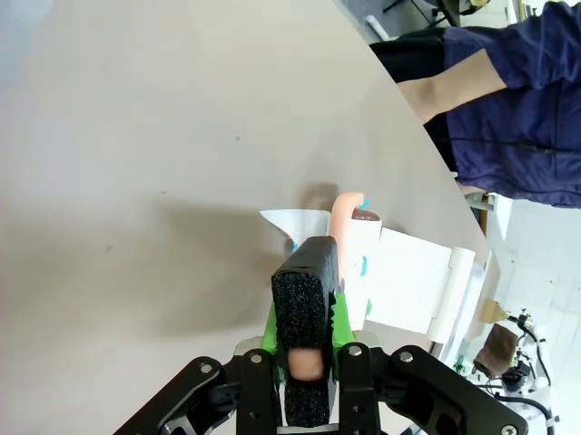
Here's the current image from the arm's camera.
[request] Hey, which is nearer the camera, pixel (82, 86) or pixel (111, 308)?
[reply] That's pixel (82, 86).
[request] between pixel (43, 199) and pixel (323, 142) which is further from camera
[reply] The more distant is pixel (323, 142).
[request] How far does the camera sit from pixel (448, 103)? No need to be exact.
[reply] Approximately 470 millimetres.
[request] hey which is further back, pixel (130, 196) or pixel (224, 216)
[reply] Pixel (224, 216), I'd say.
